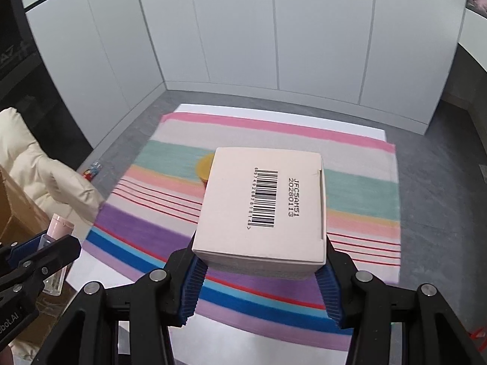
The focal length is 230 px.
<question>would the barcode be more than 0.022 meters across
Return JSON.</question>
<answer>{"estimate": false}</answer>
<question>Need depth of the cardboard box near [261, 222] from the camera. In m, please. Return JSON.</question>
<answer>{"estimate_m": 0.088}</answer>
<question>i need the depth for the barcode
In m, please. Return JSON.</question>
<answer>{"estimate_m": 0.098}</answer>
